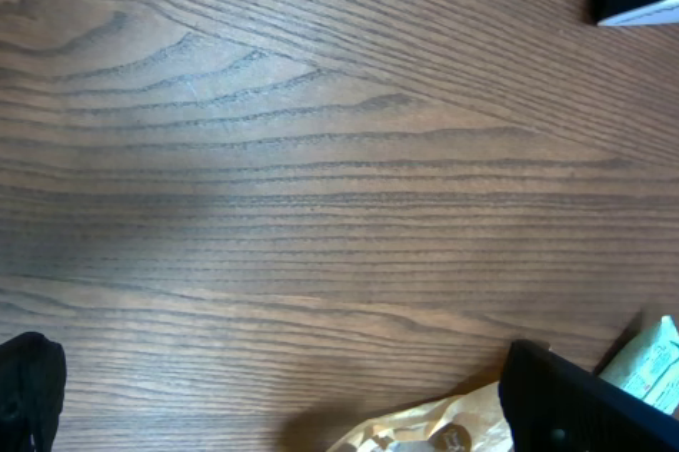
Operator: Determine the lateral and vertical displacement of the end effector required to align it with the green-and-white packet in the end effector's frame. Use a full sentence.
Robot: In the wrist camera view, aligning the jaws with the green-and-white packet takes a move of 28.2 centimetres right and 19.5 centimetres down.
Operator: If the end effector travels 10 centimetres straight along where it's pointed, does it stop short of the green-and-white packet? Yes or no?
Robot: Yes
